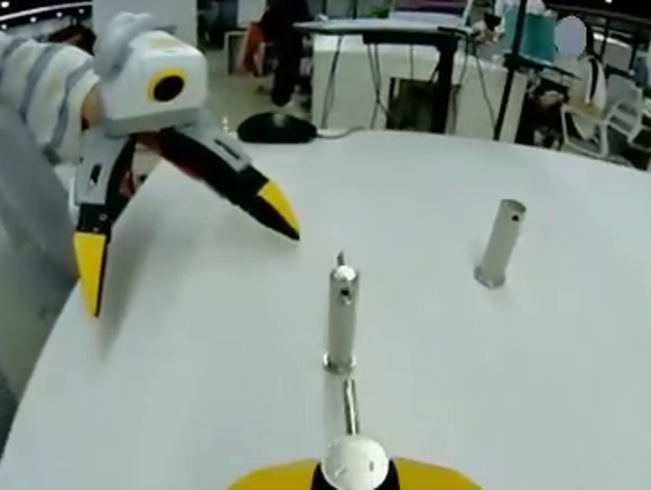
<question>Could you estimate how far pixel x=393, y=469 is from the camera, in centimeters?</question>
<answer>9.6 cm</answer>
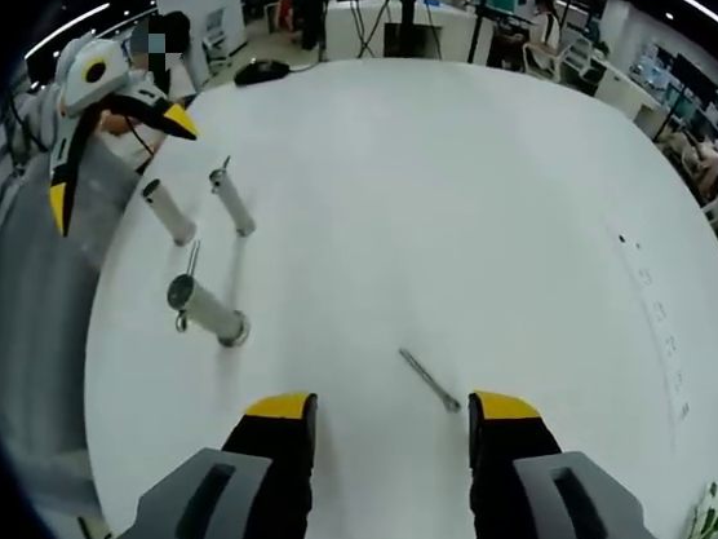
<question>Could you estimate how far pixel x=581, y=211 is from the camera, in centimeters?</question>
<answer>21.7 cm</answer>
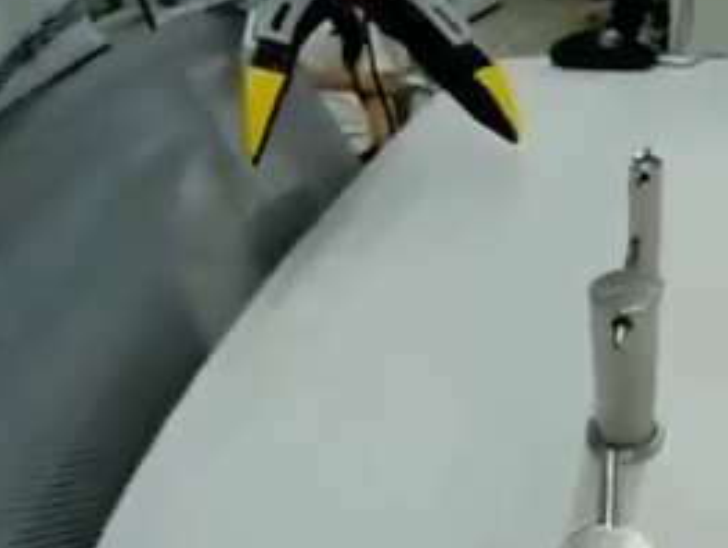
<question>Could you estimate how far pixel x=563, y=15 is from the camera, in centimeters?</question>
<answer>420.6 cm</answer>
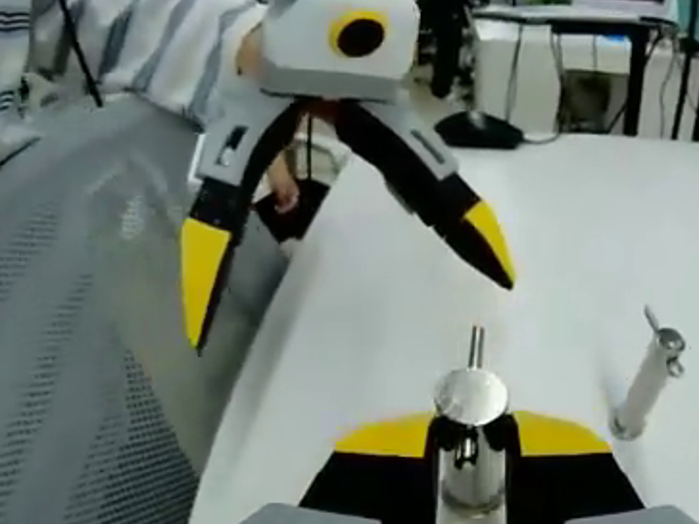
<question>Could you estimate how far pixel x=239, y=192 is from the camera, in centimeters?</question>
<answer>16.7 cm</answer>
